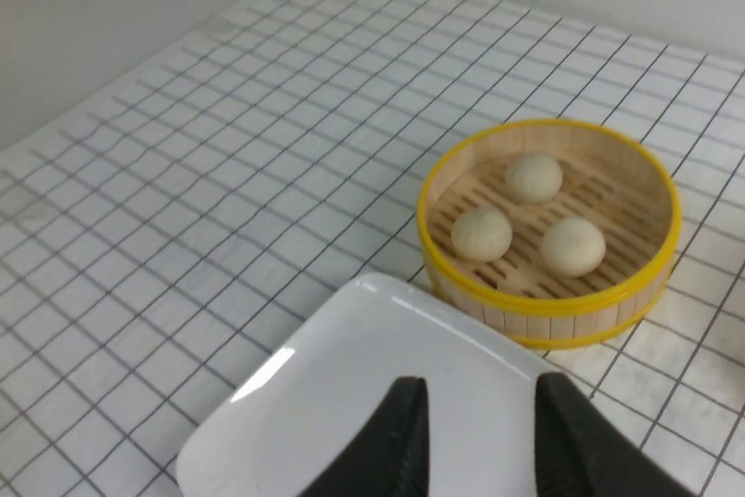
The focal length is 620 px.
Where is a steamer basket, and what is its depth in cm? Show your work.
Pixel: (553, 313)
Endpoints: (419, 234), (678, 234)
Size in pixels = 678 - 419 = 259 px
Physical size: about 20.4 cm
Depth = focal length * physical size / size in pixels = 620 * 20.4 / 259 = 48.8 cm
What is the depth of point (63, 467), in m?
0.500
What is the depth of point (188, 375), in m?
0.539
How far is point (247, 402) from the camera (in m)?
0.504
